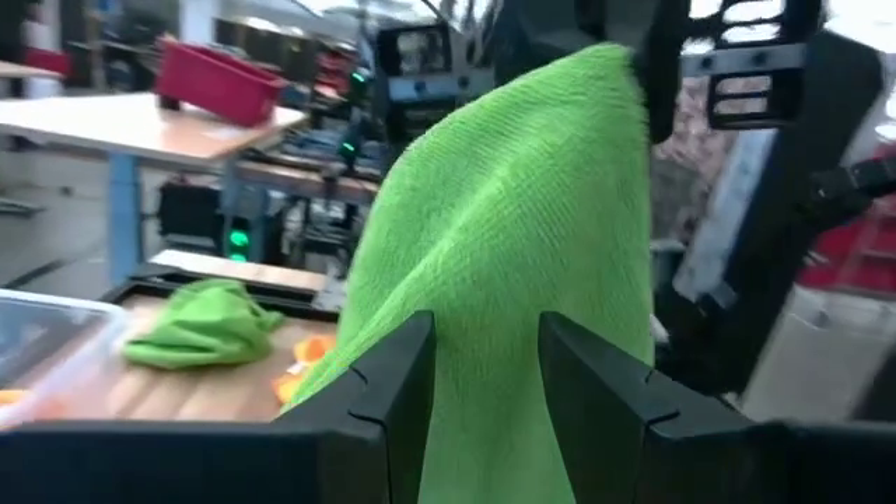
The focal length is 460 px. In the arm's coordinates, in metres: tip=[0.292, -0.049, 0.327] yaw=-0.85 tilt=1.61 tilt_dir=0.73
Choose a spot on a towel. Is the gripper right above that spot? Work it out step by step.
Towel: pixel (518, 240)
Where the gripper would land: (493, 335)
Error right in the image ≈ 0.002 m
Error up in the image ≈ 0.009 m
Image right, in the arm's axes = (cos(yaw), sin(yaw)) = (cos(-0.85), sin(-0.85)) = (0.660, -0.751)
Image up, in the arm's axes = (-sin(yaw), cos(yaw)) = (0.751, 0.660)
Move = error right · image right + error up · image up = 0.002 · (0.660, -0.751) + 0.009 · (0.751, 0.660) = (0.008, 0.004) m
New position = tip + move = (0.292, -0.049) + (0.008, 0.004) = (0.300, -0.045) m
Length of the move = √(0.008² + 0.004²) = 0.009 m
Lined up (within 0.02 m)? 0.009 < 0.02, so yes
